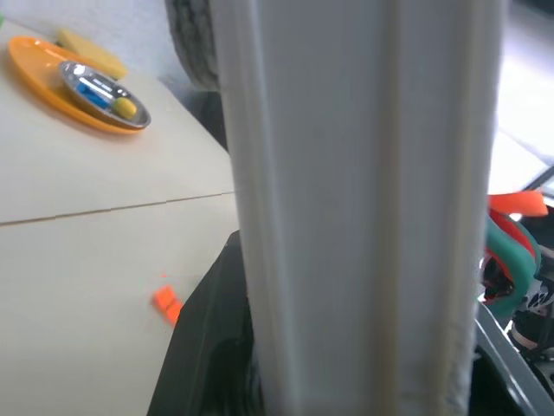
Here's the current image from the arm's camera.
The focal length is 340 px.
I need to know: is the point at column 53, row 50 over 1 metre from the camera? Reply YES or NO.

NO

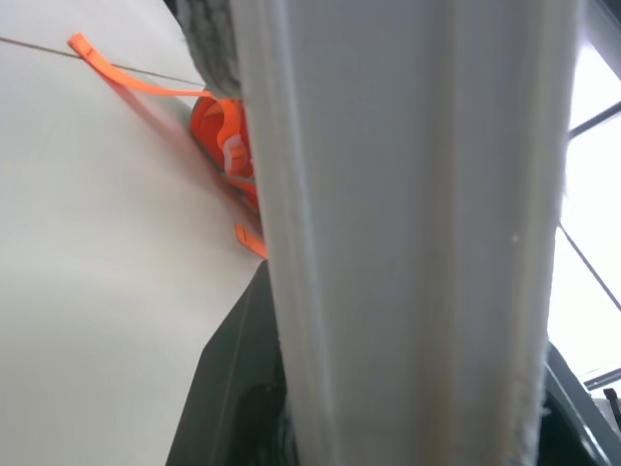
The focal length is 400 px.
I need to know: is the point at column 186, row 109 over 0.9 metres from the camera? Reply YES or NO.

NO

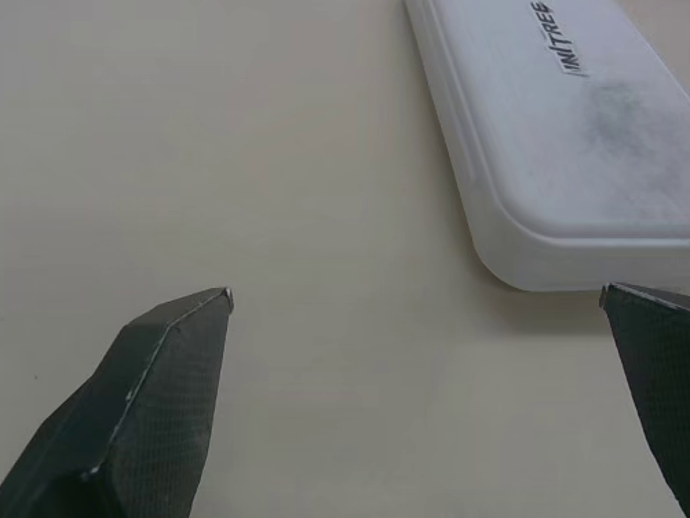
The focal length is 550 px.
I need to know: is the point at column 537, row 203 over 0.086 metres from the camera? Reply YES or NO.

YES

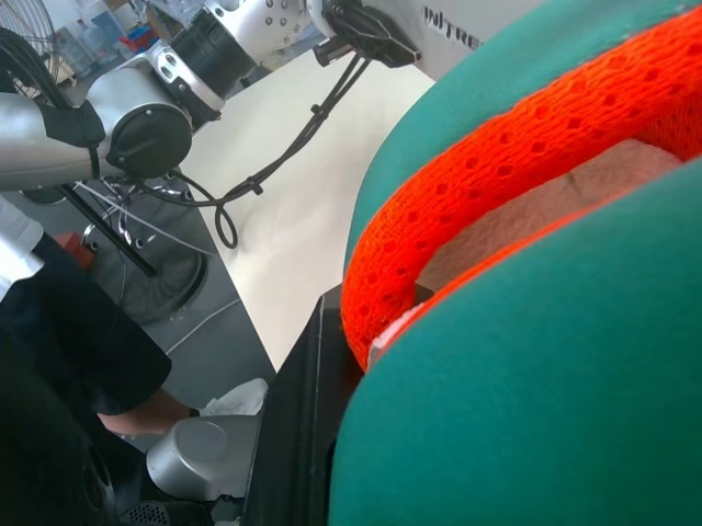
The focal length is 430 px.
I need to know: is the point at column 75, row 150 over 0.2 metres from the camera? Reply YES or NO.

YES

